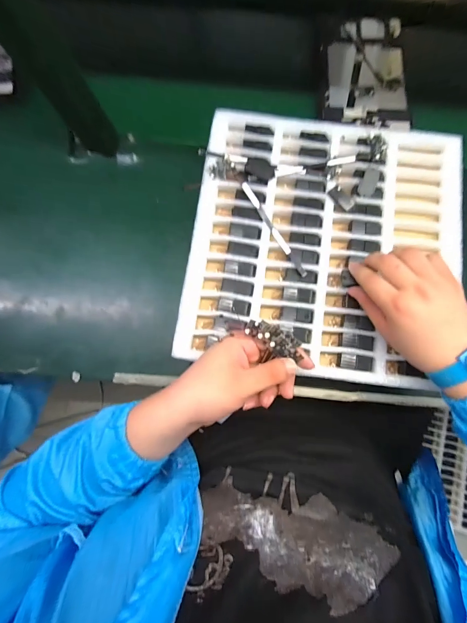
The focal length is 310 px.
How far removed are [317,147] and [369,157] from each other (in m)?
0.07

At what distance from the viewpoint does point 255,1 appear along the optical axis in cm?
90.6

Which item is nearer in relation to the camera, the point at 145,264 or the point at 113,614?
the point at 113,614

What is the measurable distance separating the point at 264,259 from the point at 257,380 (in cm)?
16.7

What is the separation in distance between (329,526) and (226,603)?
0.395 ft

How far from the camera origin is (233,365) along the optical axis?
0.29m

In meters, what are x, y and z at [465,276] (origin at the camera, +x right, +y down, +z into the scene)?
(0.388, -0.059, 0.468)

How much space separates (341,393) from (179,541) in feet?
0.93

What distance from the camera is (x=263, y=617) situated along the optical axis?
21.7 cm

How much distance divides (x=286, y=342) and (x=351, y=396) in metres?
0.21

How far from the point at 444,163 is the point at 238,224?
0.977 feet

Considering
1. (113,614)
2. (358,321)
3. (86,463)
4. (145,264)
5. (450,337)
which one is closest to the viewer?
(113,614)

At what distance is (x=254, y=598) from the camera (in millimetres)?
227

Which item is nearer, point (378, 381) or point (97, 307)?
point (378, 381)

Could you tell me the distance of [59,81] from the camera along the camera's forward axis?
39.3 cm

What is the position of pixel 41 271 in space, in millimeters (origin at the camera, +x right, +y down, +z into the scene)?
(-297, -67, 514)

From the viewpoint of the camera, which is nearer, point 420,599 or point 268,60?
point 420,599

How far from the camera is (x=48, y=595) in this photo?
22.3 cm

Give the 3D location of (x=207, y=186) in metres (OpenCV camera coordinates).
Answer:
(-0.030, -0.167, 0.400)

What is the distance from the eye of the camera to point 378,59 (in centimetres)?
48.9

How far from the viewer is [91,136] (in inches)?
18.44

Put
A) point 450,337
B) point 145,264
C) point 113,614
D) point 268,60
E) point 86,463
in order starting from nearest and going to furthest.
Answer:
point 113,614
point 450,337
point 86,463
point 145,264
point 268,60

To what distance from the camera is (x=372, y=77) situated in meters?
0.48
